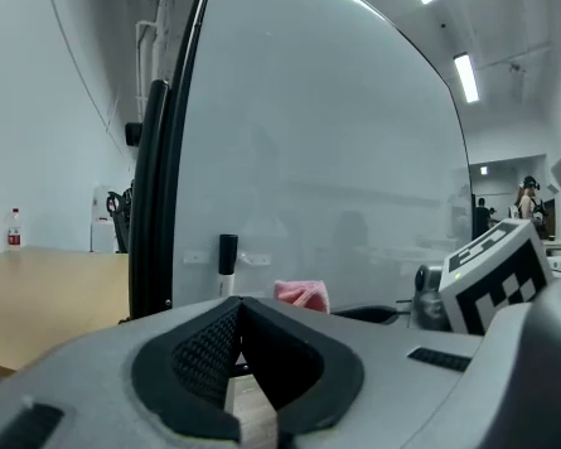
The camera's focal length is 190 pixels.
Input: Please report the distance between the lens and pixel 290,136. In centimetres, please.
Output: Looks like 22.3 cm.
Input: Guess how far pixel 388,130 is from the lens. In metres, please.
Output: It's 0.331 m away.
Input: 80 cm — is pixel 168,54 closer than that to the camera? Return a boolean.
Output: false
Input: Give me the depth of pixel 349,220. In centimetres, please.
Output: It's 27.4 cm away.
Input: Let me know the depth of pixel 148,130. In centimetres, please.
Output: 13.5 cm from the camera.
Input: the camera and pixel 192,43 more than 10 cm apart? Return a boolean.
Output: true
